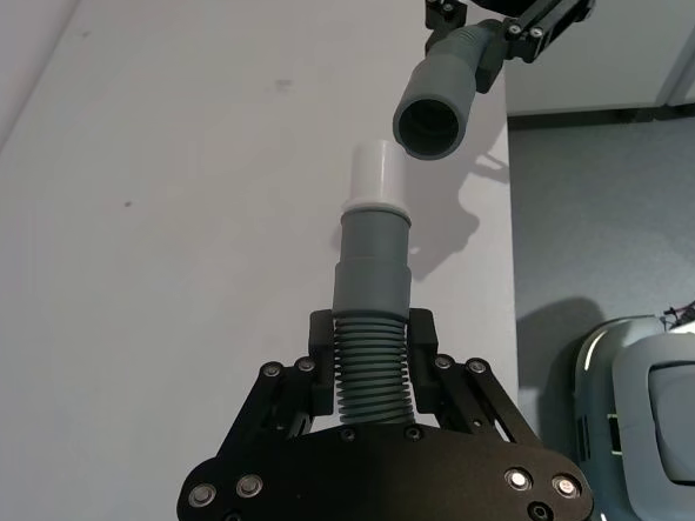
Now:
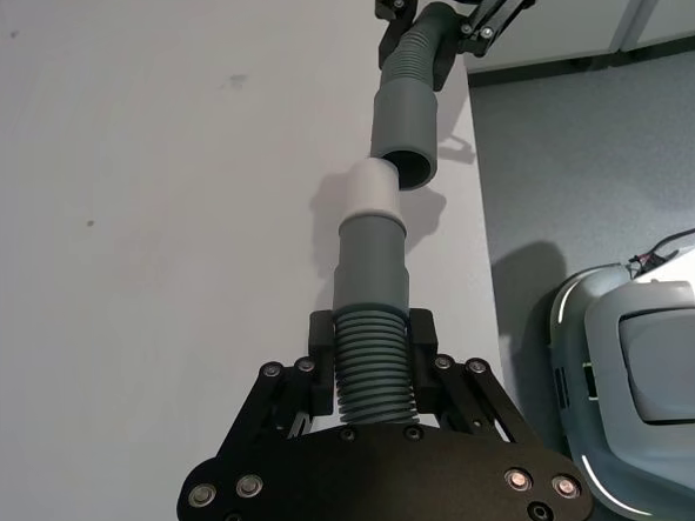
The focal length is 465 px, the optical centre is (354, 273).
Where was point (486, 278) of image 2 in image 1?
[508, 290]
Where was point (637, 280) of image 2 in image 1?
[672, 331]
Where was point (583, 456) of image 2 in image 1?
[602, 515]
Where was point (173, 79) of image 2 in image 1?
[225, 82]
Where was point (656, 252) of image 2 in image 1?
[694, 307]
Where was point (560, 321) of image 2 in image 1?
[586, 368]
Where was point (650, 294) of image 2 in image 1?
[685, 346]
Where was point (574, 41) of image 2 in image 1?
[619, 92]
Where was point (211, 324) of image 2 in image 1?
[231, 309]
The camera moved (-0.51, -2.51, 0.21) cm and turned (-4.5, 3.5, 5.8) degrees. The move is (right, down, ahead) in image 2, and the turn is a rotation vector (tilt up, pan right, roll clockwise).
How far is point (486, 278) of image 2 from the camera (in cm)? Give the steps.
Same point in image 1: (508, 290)
Lens distortion: small
With the camera's turn undone = (508, 290) rotated by (4.5, -3.5, -5.8) degrees = (476, 240)
Shift in y = 240 - 278 = -38 px
Pixels from centre = 240 - 273 = -33 px
Depth = (focal length * move down - pixels from centre * move ahead) / shift = (465 * (-2.51) - (-33) * 0.21) / (-38) = (-1167.15 - (-6.93)) / (-38) = -1160.22 / (-38) = 30.5 cm
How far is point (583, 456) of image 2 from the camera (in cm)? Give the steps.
Same point in image 1: (602, 515)
Lens distortion: small
With the camera's turn undone = (602, 515) rotated by (4.5, -3.5, -5.8) degrees = (579, 441)
Shift in y = 441 - 456 = -15 px
Pixels from centre = 441 - 273 = 168 px
Depth = (focal length * move down - pixels from centre * move ahead) / shift = (465 * (-2.51) - 168 * 0.21) / (-15) = (-1167.15 - 35.28) / (-15) = -1202.43 / (-15) = 80.2 cm
